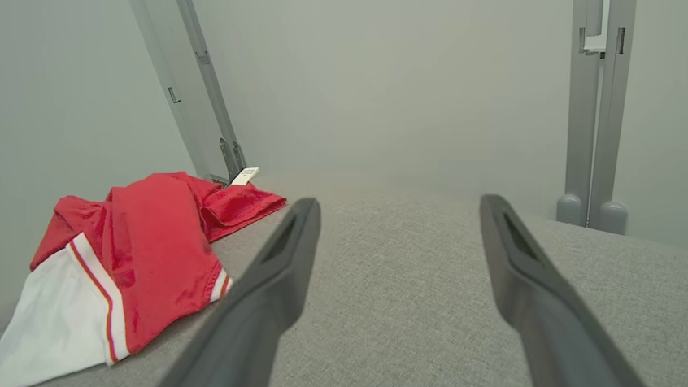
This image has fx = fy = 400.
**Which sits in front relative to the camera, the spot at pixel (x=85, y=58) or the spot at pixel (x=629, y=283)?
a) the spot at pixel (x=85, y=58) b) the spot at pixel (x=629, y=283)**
b)

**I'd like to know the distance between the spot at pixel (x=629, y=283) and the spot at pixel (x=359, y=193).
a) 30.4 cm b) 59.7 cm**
a)

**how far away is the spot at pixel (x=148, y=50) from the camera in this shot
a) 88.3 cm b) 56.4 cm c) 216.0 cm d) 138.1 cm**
a)

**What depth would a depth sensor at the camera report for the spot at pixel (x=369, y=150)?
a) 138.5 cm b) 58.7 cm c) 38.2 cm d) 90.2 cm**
d)

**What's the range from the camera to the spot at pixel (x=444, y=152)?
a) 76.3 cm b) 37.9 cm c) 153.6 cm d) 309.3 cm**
a)

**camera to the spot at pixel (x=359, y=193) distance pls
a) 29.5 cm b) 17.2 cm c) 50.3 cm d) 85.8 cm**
c)

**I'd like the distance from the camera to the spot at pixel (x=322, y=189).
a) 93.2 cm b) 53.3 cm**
b)

